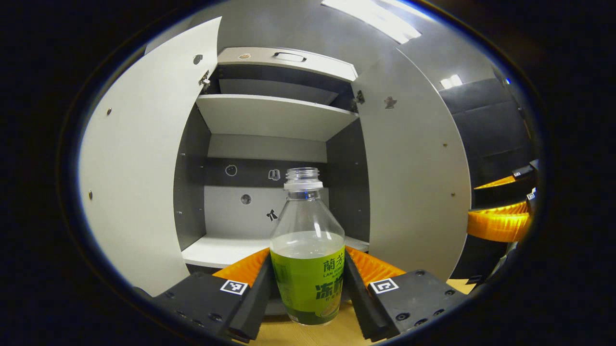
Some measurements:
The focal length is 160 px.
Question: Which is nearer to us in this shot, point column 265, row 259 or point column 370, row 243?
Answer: Point column 265, row 259 is closest.

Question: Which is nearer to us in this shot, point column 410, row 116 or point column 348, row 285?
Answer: Point column 348, row 285 is closest.

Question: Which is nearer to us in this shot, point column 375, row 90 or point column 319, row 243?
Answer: Point column 319, row 243 is closest.

